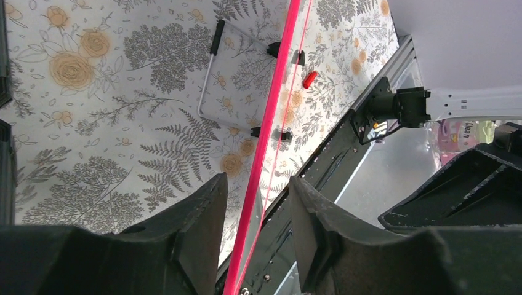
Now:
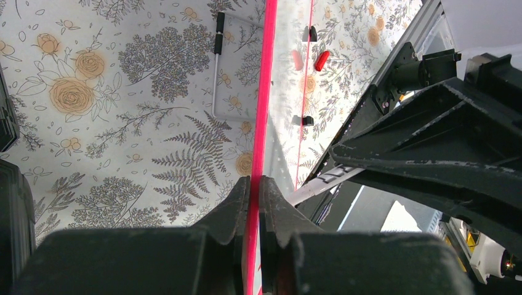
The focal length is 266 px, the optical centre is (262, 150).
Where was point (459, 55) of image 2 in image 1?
[428, 92]
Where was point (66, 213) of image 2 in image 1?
[44, 187]
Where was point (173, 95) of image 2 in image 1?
[170, 87]
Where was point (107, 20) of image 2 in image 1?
[118, 6]
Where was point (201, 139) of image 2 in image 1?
[191, 133]
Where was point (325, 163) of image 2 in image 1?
[303, 175]
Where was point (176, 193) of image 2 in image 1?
[159, 183]
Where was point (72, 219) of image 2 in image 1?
[49, 193]
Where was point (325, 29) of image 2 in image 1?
[315, 52]
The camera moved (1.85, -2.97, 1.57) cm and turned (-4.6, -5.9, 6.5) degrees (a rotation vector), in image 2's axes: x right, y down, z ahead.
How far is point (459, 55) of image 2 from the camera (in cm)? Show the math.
In image 1: (428, 92)
Lens distortion: small
With the camera's turn undone = (428, 92) rotated by (4.6, 5.9, -6.5) degrees = (464, 42)
Parallax in y = 42 − 55 = -13 px
Pixels from centre = 42 − 150 = -108 px
Depth = (focal length × move down − pixels from centre × move ahead) ÷ parallax = (266 × (-2.97) − (-108) × 1.57) ÷ (-13) = (-790.02 − (-169.56)) ÷ (-13) = -620.46 ÷ (-13) = 47.7 cm
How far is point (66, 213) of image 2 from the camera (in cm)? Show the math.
In image 1: (44, 187)
Lens distortion: small
With the camera's turn undone = (44, 187) rotated by (4.6, 5.9, -6.5) degrees = (92, 184)
Parallax in y = 184 − 213 = -29 px
Pixels from centre = 184 − 150 = 34 px
Depth = (focal length × move down − pixels from centre × move ahead) ÷ parallax = (266 × (-2.97) − 34 × 1.57) ÷ (-29) = (-790.02 − 53.38) ÷ (-29) = -843.4 ÷ (-29) = 29.1 cm
